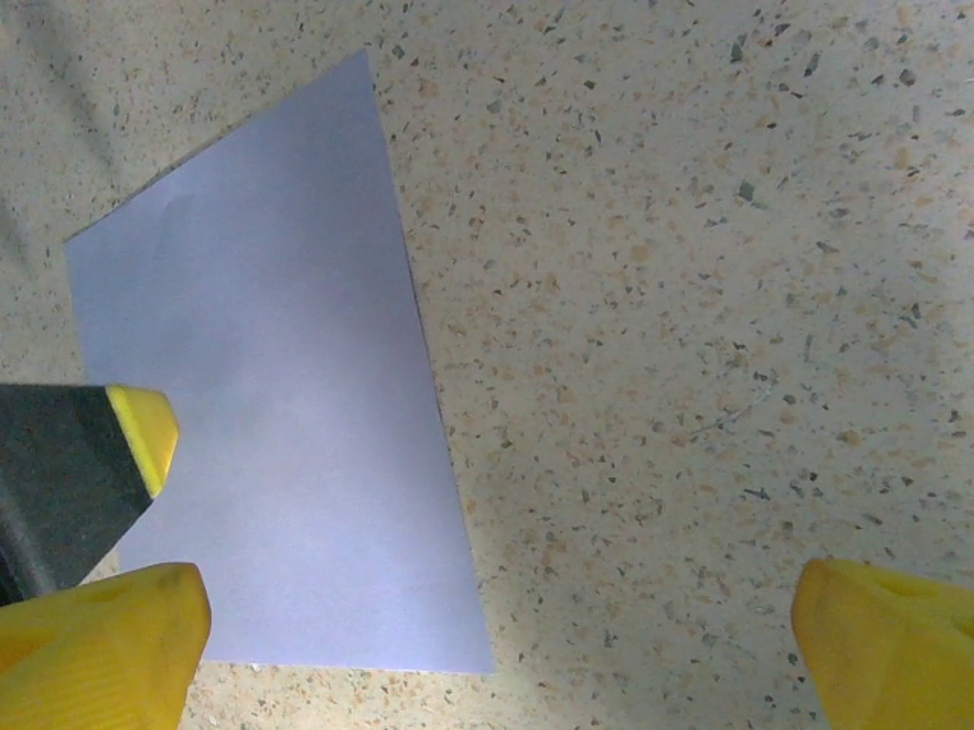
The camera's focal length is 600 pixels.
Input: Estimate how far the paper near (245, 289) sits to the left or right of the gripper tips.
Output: That's 0.092 m left.
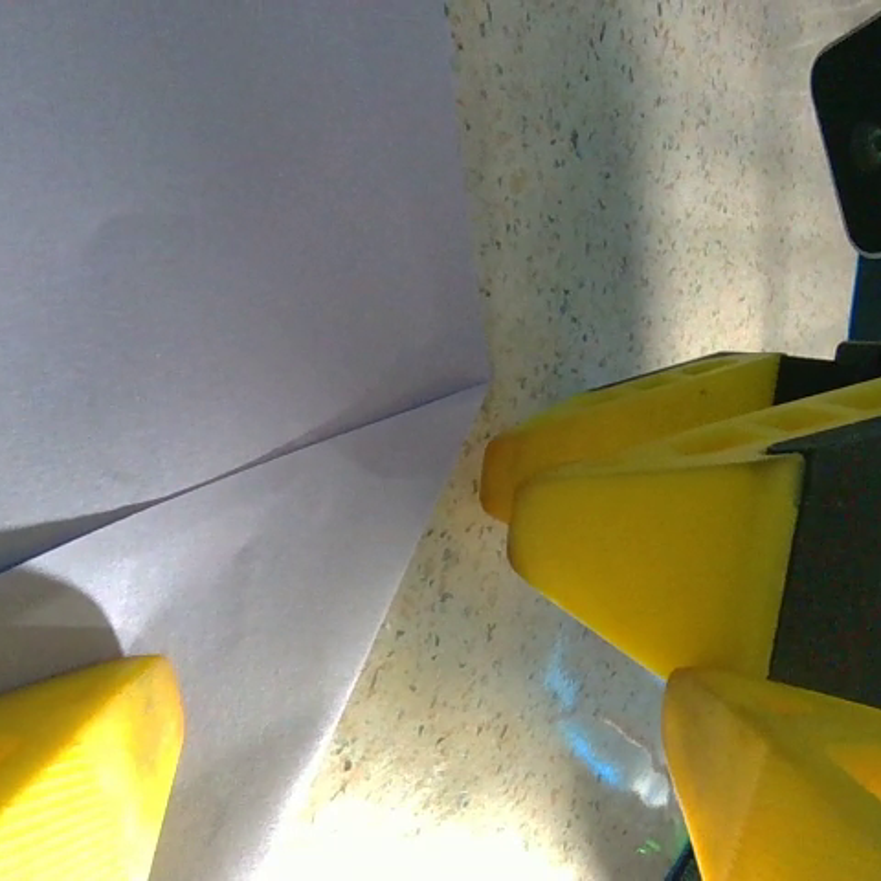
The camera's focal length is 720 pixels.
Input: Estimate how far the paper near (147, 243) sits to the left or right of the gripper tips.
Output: That's 0.035 m left.
